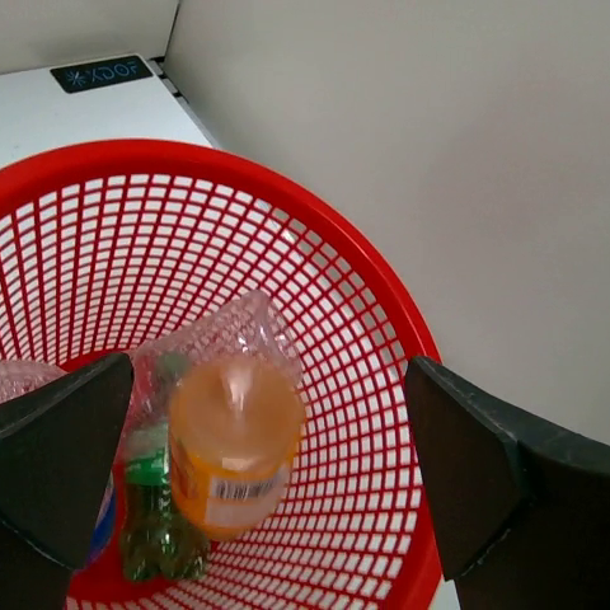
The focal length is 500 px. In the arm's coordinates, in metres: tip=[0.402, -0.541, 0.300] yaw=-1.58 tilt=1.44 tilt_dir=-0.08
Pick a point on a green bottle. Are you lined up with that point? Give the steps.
Green bottle: pixel (156, 528)
Spot straight below the gripper: (107, 496)
Gap right in the image ~ 0.031 m
Gap up in the image ~ -0.019 m
Image right, in the arm's axes = (cos(yaw), sin(yaw)) = (cos(-1.58), sin(-1.58)) = (-0.009, -1.000)
Image up, in the arm's axes = (-sin(yaw), cos(yaw)) = (1.000, -0.009)
Move = gap right * image right + gap up * image up = 0.031 * (-0.009, -1.000) + (-0.019) * (1.000, -0.009) = (-0.019, -0.031) m
New position = tip + move = (0.402, -0.541) + (-0.019, -0.031) = (0.383, -0.572) m
Distance to move = sqrt((-0.019)**2 + (-0.031)**2) = 0.036 m
Lined up (within 0.02 m)? 0.036 >= 0.02, so no
